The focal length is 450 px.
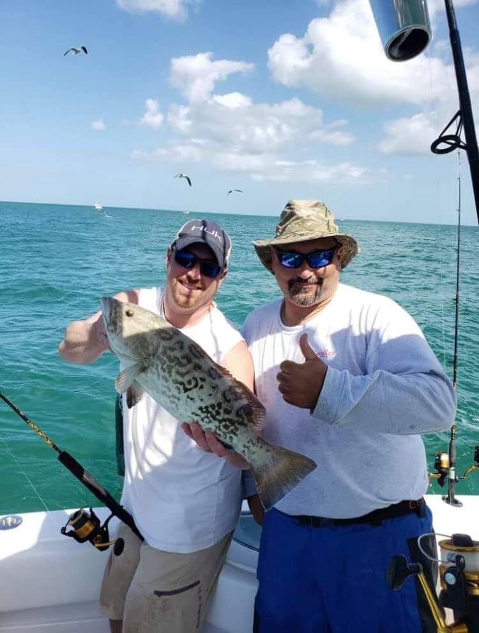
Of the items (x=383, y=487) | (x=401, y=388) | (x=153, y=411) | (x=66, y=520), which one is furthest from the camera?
(x=66, y=520)

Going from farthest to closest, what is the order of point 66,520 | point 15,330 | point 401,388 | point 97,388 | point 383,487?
point 15,330
point 97,388
point 66,520
point 383,487
point 401,388

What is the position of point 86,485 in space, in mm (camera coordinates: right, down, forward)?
(-1107, 1223, 3283)

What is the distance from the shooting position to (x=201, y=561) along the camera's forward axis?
2.70 m

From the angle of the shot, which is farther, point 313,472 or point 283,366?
point 313,472

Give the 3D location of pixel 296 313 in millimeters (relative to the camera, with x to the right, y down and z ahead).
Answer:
(341, -17, 2705)

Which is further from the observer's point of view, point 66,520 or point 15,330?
point 15,330

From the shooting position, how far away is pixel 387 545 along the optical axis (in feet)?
7.70

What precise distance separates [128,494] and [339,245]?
212 cm

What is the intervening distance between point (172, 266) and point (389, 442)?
160 centimetres

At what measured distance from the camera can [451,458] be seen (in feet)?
14.0

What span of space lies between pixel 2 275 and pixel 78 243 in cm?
1464

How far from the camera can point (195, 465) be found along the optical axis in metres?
2.67

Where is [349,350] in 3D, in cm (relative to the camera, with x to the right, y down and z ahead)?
(60, 18, 249)

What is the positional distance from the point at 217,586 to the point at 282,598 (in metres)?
0.63

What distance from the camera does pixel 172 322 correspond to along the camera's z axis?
2926 mm

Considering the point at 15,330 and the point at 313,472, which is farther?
the point at 15,330

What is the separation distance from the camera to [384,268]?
2641 centimetres

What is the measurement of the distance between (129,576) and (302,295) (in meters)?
2.07

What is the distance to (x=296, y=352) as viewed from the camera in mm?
2631

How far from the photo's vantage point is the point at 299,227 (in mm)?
2721

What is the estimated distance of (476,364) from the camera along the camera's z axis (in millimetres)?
11273

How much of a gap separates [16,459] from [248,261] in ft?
74.6
